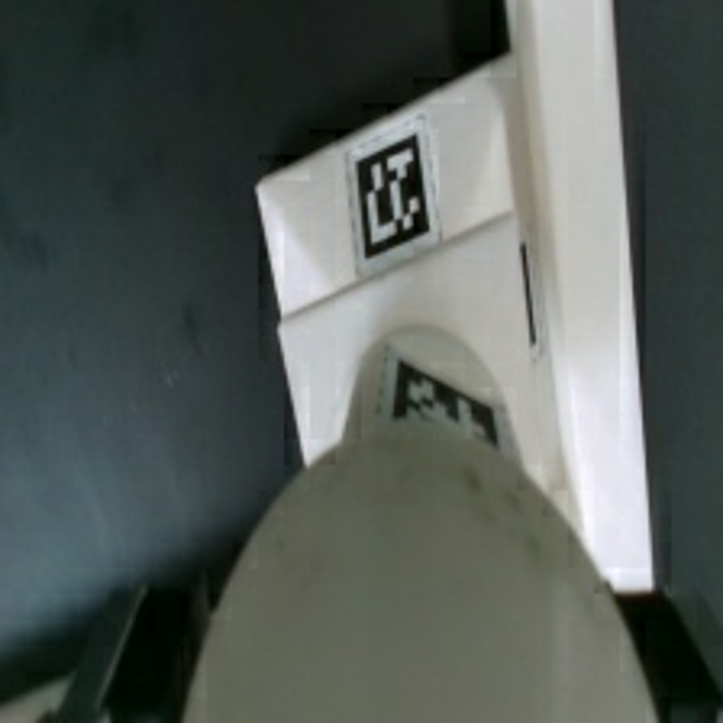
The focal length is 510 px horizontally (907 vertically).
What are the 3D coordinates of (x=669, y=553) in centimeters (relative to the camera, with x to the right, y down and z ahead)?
(11.6, 4.3, 19.6)

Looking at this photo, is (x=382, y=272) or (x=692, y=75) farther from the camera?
(x=692, y=75)

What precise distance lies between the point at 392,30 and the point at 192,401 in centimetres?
10.5

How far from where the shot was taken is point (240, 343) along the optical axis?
187 mm

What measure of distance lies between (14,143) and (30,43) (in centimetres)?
2.1

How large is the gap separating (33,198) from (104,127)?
0.031 meters

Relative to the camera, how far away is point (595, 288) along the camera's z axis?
14.8 cm

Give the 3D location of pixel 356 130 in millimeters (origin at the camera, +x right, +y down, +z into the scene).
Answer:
(-3, -43, 172)

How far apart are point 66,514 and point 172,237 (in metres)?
0.080

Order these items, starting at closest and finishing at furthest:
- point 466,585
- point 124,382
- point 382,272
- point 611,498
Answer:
point 466,585
point 382,272
point 611,498
point 124,382

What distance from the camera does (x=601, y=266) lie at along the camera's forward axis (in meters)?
0.146

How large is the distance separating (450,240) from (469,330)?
0.013 meters

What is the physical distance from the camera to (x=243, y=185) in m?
0.177

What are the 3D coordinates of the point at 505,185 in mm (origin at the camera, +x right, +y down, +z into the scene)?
(43, -30, 159)

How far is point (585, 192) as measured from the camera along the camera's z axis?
143mm

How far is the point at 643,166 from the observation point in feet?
0.564

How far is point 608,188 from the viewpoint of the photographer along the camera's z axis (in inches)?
5.59

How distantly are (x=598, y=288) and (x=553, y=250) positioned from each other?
14 mm

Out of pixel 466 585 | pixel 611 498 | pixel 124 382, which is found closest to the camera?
pixel 466 585

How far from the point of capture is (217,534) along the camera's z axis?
7.92 inches

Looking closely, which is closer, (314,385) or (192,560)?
(314,385)

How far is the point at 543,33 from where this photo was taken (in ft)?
0.450

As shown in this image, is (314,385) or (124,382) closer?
(314,385)
